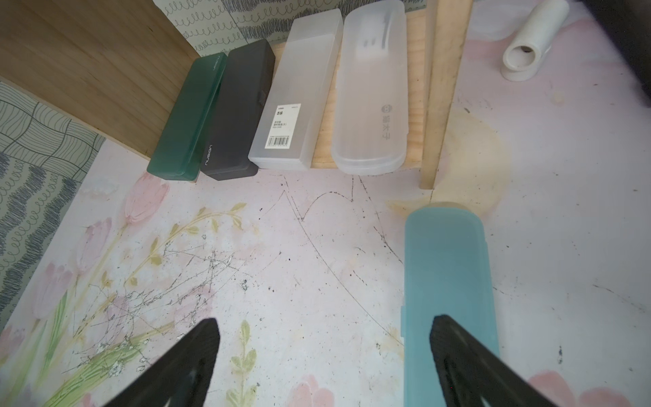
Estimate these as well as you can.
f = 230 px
[request] Do you think the point at (x=118, y=289) or the point at (x=362, y=249) is closer to the camera?
(1) the point at (x=362, y=249)
(2) the point at (x=118, y=289)
[reply] 1
[request] At what distance from the camera does the point at (x=460, y=194) appear?
(1) 0.52 metres
(2) 0.26 metres
(3) 1.06 metres
[reply] 2
[request] The point at (x=498, y=343) closer than 0.31 metres to the lens?
(1) Yes
(2) No
[reply] 1
[request] Does the gap between the lens and the point at (x=163, y=115) exceed 0.22 metres?
(1) No
(2) Yes
[reply] 2
[request] For the log: distance between the point at (x=460, y=194) and the point at (x=521, y=74)?
(1) 0.08 metres
(2) 0.11 metres
(3) 0.06 metres
(4) 0.16 metres
[reply] 4
[request] What is the true 3D distance from the point at (x=118, y=289) to the point at (x=498, y=343)?
(1) 0.53 metres
(2) 0.26 metres
[reply] 1
[request] Depth reading at the point at (x=521, y=74)?
(1) 0.06 metres
(2) 0.13 metres
(3) 0.27 metres
[reply] 3
[request] Where along the depth axis is the point at (x=312, y=178), counting from the camera?
(1) 0.59 metres
(2) 0.33 metres
[reply] 2
